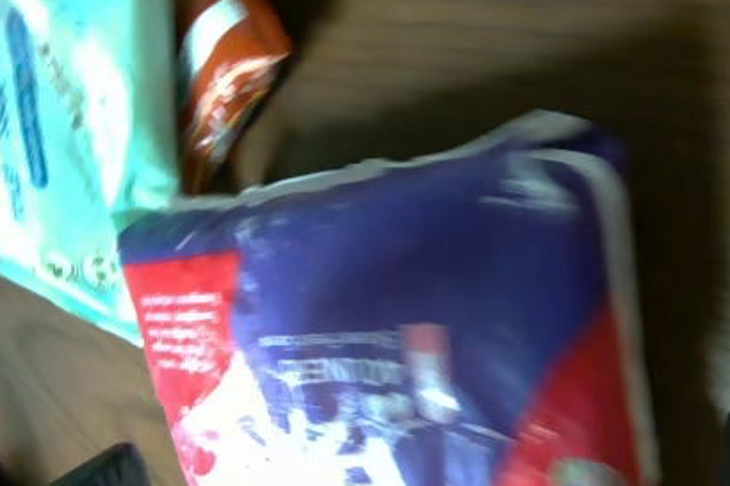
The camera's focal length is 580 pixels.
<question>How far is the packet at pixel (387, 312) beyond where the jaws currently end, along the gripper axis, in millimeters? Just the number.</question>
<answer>18</answer>
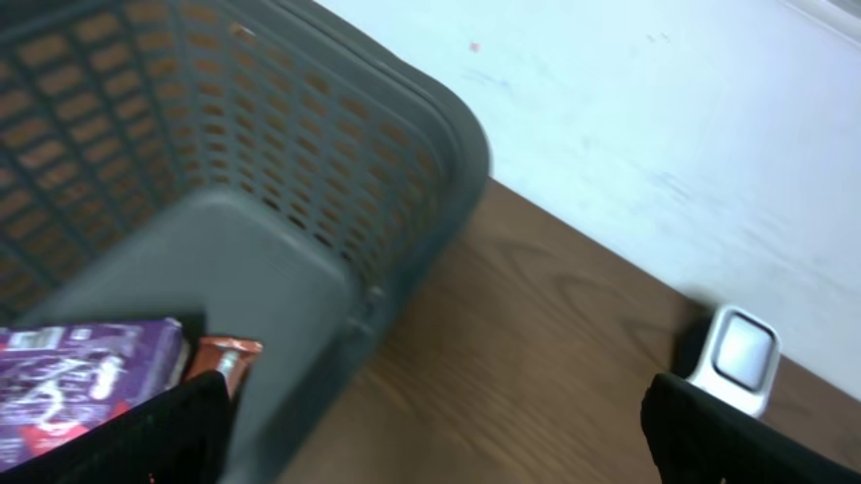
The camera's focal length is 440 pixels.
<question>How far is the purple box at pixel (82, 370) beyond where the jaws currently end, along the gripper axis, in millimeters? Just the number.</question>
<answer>166</answer>
